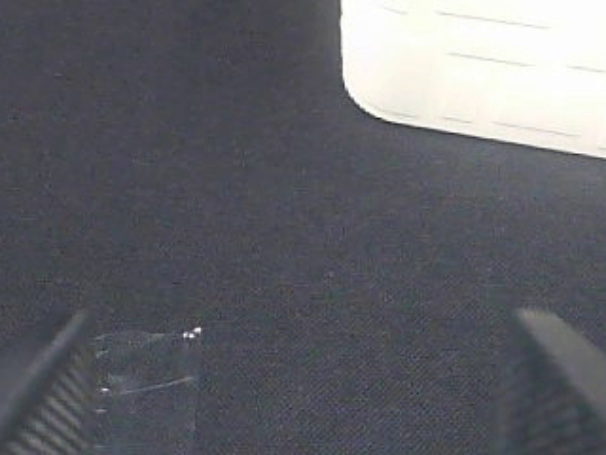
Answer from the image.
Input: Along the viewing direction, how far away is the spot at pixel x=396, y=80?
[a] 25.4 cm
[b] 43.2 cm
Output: [b]
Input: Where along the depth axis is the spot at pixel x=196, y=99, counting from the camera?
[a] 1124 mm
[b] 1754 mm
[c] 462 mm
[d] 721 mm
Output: [c]
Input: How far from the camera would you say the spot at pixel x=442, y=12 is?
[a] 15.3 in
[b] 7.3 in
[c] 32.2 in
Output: [a]
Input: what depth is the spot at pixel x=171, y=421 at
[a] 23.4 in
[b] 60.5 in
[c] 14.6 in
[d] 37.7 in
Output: [c]
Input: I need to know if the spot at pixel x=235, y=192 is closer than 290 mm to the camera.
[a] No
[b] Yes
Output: [a]
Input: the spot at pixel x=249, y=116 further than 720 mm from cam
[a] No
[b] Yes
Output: [a]
